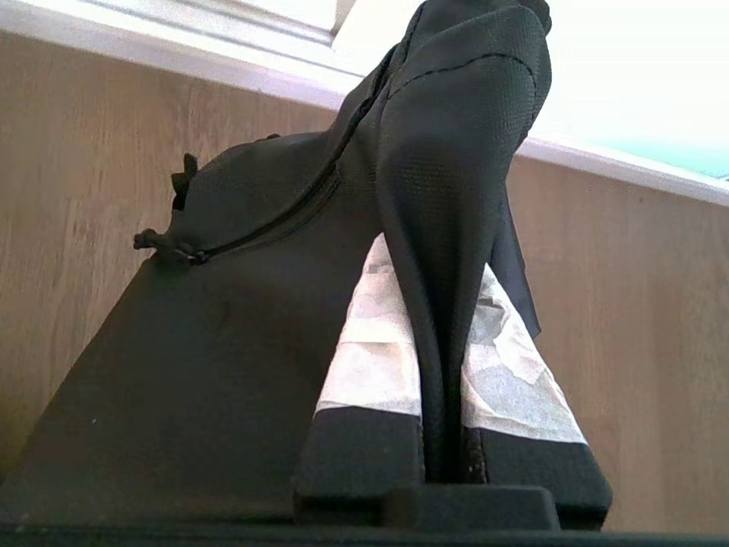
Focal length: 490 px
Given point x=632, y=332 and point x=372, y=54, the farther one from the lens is point x=632, y=332.
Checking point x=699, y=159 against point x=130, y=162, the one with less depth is point x=130, y=162.
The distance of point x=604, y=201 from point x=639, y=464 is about 54.1 cm.
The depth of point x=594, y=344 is 97.0 cm.
